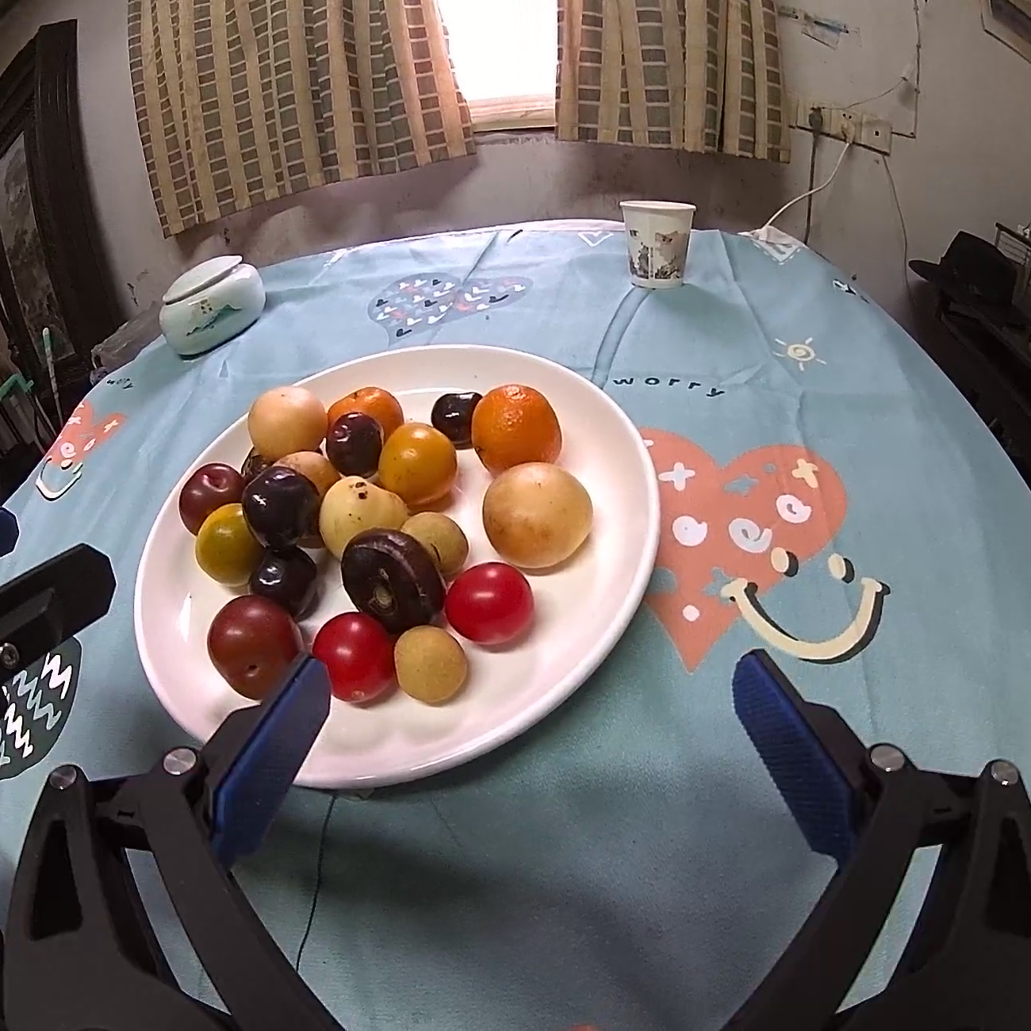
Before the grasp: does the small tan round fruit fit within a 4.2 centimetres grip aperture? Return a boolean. true
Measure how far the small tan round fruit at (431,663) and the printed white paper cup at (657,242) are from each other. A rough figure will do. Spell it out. forty-one centimetres
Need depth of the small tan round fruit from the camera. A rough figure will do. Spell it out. sixteen centimetres
